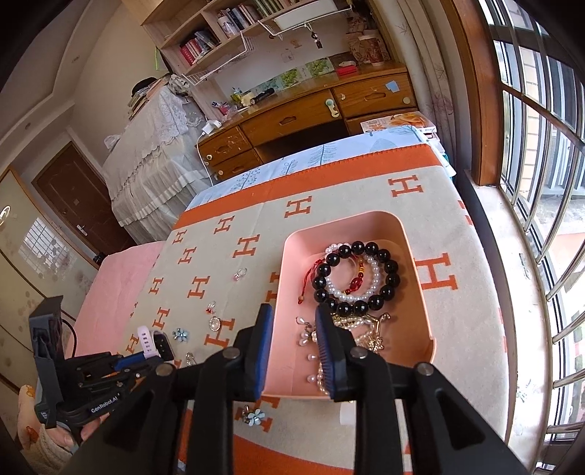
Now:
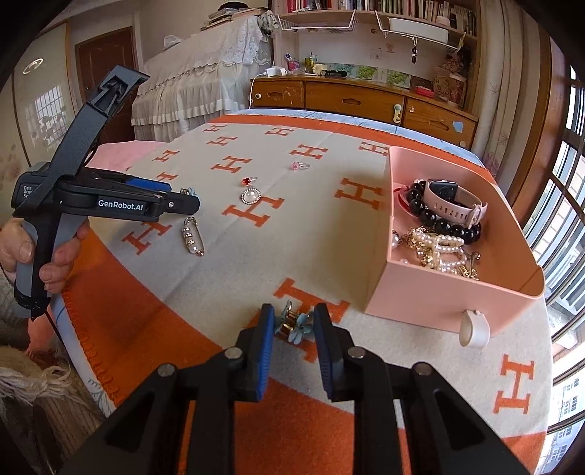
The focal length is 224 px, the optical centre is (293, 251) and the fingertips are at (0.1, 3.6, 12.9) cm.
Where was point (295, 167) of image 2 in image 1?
[237, 277]
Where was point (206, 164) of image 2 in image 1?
[183, 293]
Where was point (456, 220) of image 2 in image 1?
[353, 300]
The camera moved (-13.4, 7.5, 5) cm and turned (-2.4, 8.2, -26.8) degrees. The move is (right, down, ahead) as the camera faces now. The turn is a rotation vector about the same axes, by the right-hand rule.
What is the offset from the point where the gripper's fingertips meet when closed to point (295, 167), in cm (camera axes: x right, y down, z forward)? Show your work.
Same point in image 1: (237, 277)
Lens distortion: small
With the camera's turn undone = (237, 277) rotated by (2.4, -8.2, 26.8) degrees = (199, 232)
Shift in x = 199 - 295 = -96 px
Pixels from centre = 199 - 293 = -94 px
Depth = (focal length * move right - pixels from centre * move ahead) / shift = (224 * (-13.4) - (-94) * 5) / (-96) = (-3001.6 - (-470)) / (-96) = -2531.6 / (-96) = 26.4 cm
Right of the camera ≈ 0.3 cm
Down from the camera ≈ -10.5 cm
From the fingertips = (right, down, depth) - fingertips = (0.3, -10.5, 26.4) - (0.1, 3.6, 12.9) = (0.2, -14.1, 13.5) cm
If I closed now, would that point be between the fingertips? no
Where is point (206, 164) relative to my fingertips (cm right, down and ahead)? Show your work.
Same point in image 1: (183, 293)
Lens distortion: too large to triangulate
Estimated depth ≈ 28.4 cm
Right of the camera ≈ -12.4 cm
Down from the camera ≈ -12.4 cm
From the fingertips = (right, down, depth) - fingertips = (-12.4, -12.4, 28.4) - (0.1, 3.6, 12.9) = (-12.5, -16.0, 15.5) cm
If I closed now, would that point be between the fingertips? no
